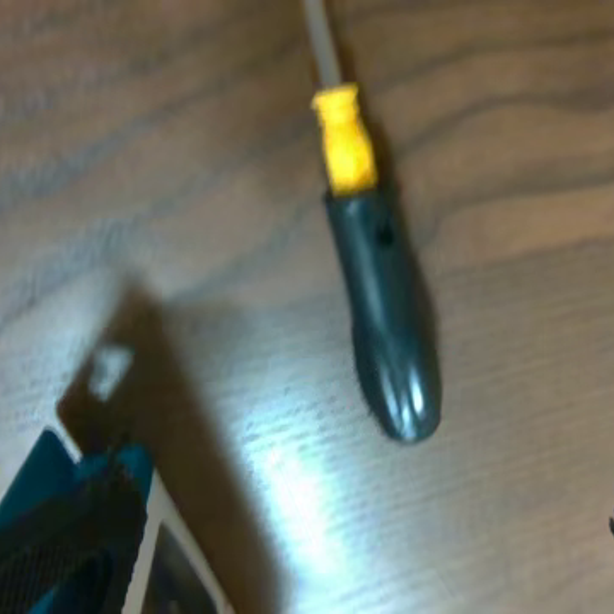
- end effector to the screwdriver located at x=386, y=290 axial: 0.059 m.
